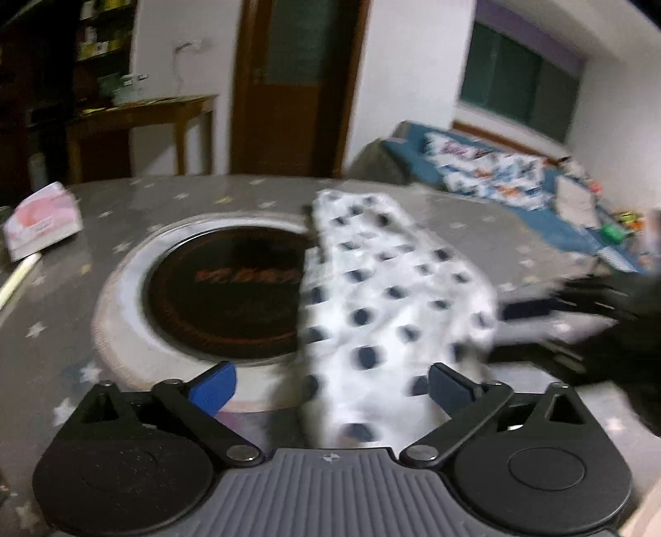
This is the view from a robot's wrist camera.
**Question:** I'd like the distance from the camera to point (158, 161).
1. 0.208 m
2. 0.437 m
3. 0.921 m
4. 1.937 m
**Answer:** 4. 1.937 m

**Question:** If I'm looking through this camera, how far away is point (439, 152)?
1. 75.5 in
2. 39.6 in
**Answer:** 1. 75.5 in

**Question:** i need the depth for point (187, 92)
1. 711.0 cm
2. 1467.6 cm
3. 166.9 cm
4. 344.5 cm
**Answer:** 3. 166.9 cm

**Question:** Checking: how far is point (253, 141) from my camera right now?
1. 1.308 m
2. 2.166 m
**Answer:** 2. 2.166 m

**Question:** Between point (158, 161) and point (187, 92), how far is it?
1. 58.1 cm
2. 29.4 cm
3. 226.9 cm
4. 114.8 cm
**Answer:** 1. 58.1 cm

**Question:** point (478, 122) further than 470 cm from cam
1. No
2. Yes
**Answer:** 1. No

